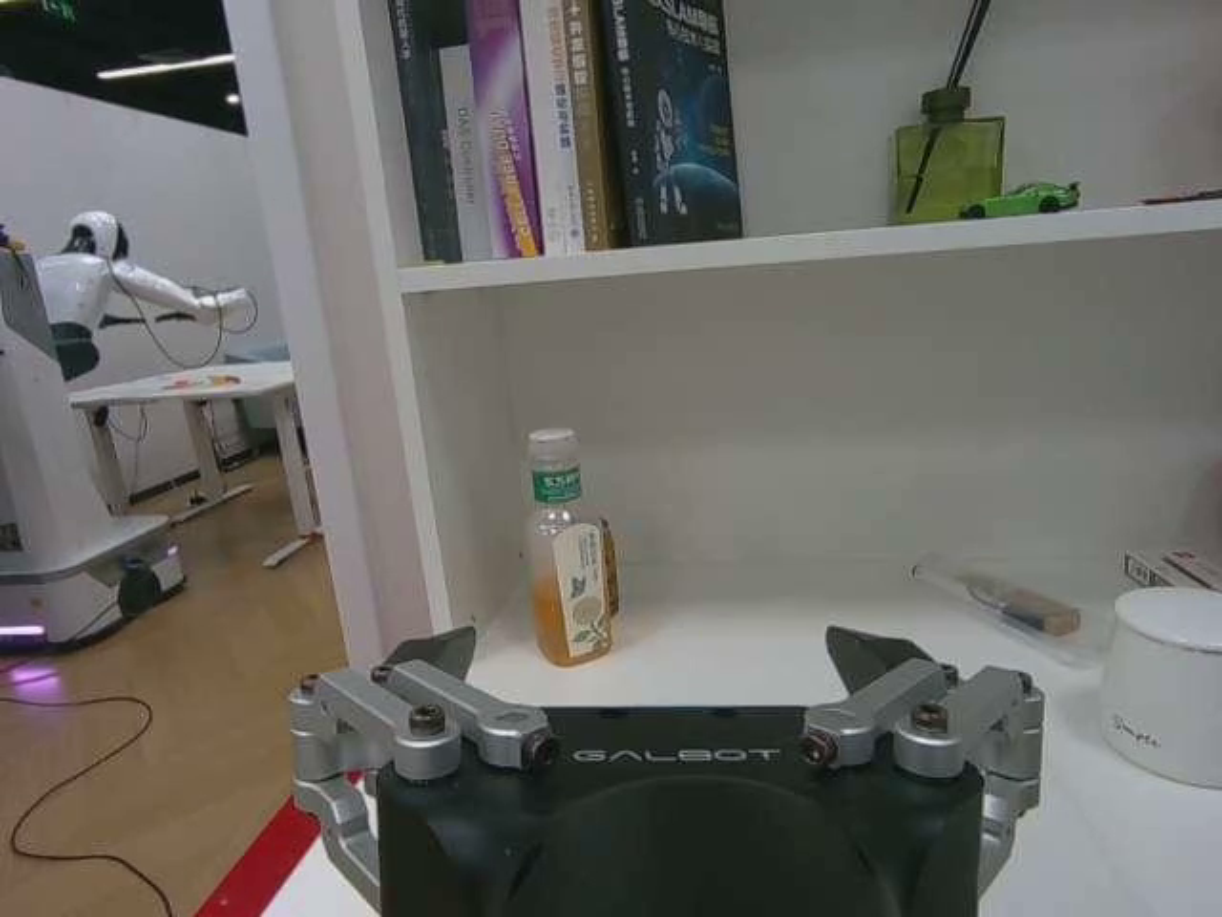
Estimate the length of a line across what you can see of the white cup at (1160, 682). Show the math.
Real size ≈ 11.6 cm
Edge pixels: (1160, 587), (1160, 776)
Apparent size = 776 − 587 = 189 px
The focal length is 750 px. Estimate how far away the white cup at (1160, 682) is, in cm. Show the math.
Distance = focal length × real size / apparent size = 750 × 11.6 / 189 = 46.0 cm
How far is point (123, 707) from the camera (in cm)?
204.5
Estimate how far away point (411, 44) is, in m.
0.562
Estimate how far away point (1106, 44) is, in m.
0.642
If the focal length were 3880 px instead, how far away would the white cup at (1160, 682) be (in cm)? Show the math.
Distance = focal length × real size / apparent size = 3880 × 11.6 / 189 = 238.1 cm
